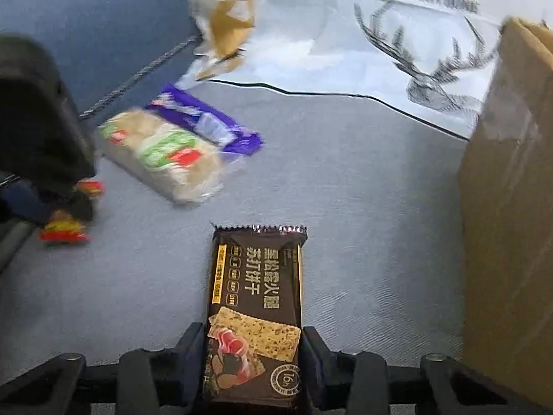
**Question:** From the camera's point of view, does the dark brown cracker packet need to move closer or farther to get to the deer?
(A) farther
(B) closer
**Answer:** (A) farther

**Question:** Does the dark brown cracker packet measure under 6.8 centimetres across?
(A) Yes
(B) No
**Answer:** (A) Yes

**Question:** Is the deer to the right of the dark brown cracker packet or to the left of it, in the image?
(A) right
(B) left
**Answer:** (A) right

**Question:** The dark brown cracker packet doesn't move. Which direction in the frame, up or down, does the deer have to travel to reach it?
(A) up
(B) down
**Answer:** (B) down

